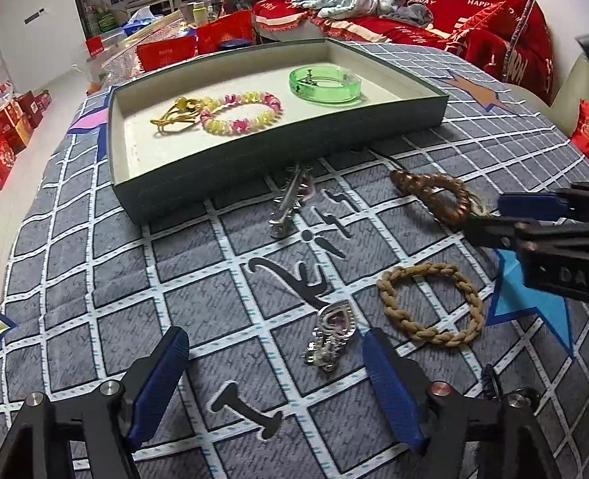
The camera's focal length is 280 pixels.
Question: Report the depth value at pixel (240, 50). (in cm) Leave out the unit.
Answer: 29

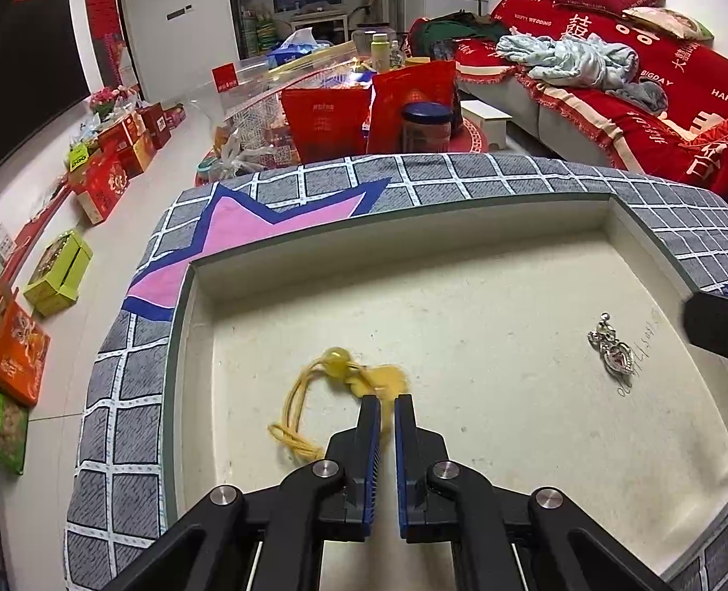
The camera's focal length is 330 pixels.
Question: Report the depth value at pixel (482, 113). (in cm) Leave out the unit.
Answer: 134

